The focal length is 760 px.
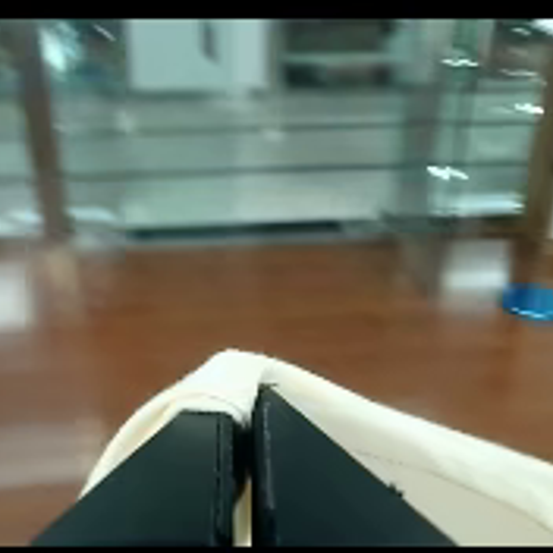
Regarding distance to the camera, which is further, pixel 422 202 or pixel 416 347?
pixel 422 202

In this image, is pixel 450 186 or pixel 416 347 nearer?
pixel 416 347

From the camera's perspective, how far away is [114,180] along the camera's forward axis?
1.55 m

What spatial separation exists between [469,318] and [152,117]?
72.0 cm

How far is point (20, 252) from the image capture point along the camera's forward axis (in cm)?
156.4

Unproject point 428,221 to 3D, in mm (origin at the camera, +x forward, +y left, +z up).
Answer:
(1635, -327, 118)

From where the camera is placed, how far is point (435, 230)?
5.375ft

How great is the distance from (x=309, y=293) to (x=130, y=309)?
0.34 meters

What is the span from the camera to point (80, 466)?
102.4 centimetres

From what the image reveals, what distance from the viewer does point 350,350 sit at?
1271mm

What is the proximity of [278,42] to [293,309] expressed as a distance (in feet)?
1.66

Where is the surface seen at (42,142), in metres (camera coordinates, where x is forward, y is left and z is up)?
(1.490, 0.464, 0.265)

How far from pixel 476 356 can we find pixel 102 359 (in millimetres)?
619

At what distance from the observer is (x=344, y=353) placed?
1263mm

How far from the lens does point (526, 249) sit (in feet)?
5.24

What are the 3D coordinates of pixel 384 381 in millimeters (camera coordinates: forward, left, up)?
(1196, -171, -167)

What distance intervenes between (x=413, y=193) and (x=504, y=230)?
8.82 inches

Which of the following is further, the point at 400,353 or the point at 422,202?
the point at 422,202

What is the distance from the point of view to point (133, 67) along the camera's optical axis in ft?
4.69

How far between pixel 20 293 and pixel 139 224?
30.1 centimetres

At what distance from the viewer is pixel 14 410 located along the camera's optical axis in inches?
44.40
